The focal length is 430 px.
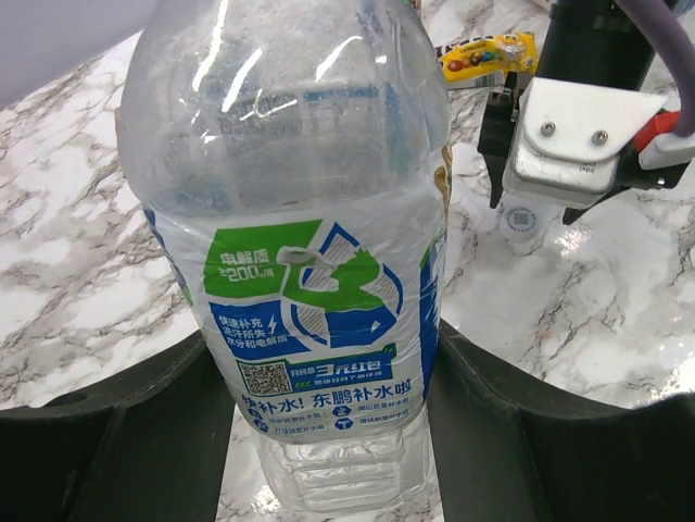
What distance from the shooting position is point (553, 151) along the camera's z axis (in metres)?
0.171

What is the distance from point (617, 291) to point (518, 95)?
6.99 inches

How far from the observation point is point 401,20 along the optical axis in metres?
0.074

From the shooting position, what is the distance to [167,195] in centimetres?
7.1

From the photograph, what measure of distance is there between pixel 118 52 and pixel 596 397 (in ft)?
2.168

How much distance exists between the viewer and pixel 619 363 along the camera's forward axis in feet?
1.010

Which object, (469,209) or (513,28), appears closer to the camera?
(469,209)

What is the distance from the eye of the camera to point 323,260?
0.076 meters

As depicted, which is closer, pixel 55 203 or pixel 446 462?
pixel 446 462

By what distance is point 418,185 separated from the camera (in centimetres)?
7.5

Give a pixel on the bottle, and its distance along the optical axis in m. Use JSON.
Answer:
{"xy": [311, 272], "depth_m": 0.077}

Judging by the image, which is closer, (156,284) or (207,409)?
(207,409)

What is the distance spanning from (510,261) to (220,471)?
0.296 meters

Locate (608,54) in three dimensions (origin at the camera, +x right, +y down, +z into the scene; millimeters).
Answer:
(130, -106, 211)

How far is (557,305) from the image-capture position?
0.333m

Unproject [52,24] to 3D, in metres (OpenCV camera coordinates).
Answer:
(-0.366, -0.297, 0.518)

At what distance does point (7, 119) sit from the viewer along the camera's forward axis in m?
0.529

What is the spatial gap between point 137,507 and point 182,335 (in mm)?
312
